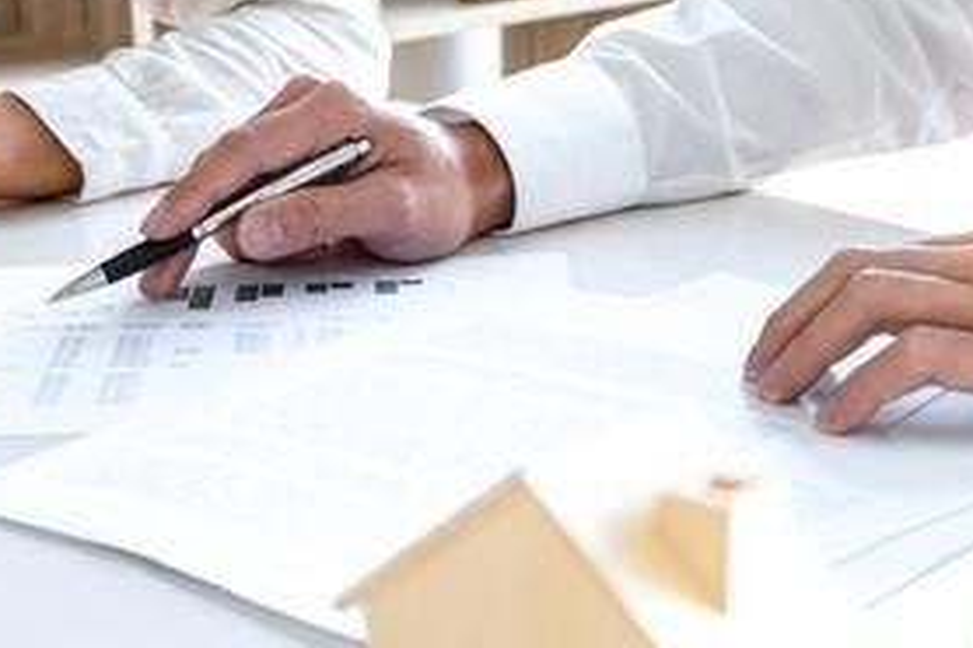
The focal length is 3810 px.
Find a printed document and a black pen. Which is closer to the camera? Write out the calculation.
Printed document: at (463, 432), depth: about 107.8 cm
Black pen: at (215, 218), depth: about 126.3 cm
Comparison: 107.8 < 126.3
Answer: printed document
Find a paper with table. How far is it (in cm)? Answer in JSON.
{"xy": [71, 341], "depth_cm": 120.4}
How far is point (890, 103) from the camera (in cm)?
138.8
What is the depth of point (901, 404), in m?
1.103
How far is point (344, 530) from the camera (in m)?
1.015
